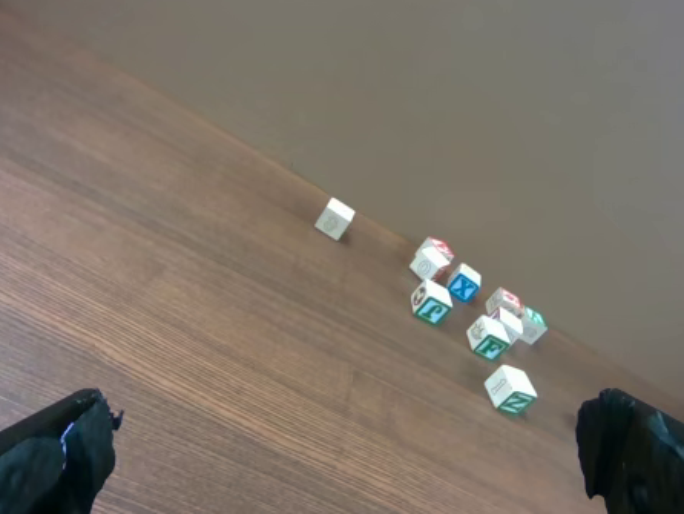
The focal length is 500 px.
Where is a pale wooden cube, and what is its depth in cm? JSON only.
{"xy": [491, 342], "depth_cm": 51.7}
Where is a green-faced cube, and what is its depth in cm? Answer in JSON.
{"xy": [511, 390], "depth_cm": 45.1}
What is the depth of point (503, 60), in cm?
55.1
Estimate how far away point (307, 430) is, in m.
0.321
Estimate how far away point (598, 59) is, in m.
0.539
